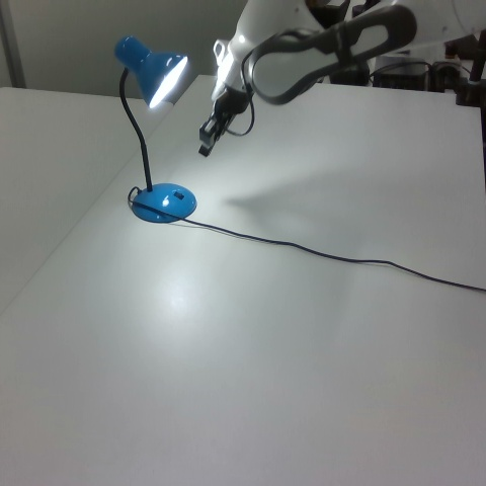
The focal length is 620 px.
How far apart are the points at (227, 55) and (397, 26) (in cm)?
31.7
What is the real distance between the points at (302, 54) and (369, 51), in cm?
9.6
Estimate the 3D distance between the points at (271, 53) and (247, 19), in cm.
11.9
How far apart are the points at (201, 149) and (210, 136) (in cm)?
8.2
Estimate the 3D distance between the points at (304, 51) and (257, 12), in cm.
13.9
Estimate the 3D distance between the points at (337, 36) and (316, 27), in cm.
12.9
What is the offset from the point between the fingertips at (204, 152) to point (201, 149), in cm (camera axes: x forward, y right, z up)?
-1.8, -0.5, 0.3
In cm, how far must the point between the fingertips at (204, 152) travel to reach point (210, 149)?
2.3
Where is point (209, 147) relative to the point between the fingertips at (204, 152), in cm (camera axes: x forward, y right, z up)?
-2.6, 0.8, 0.6
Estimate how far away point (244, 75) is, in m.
1.084
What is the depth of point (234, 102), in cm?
113.2
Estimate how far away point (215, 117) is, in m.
1.163
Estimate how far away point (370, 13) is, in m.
0.873
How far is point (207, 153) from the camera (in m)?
1.253
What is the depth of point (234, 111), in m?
1.148
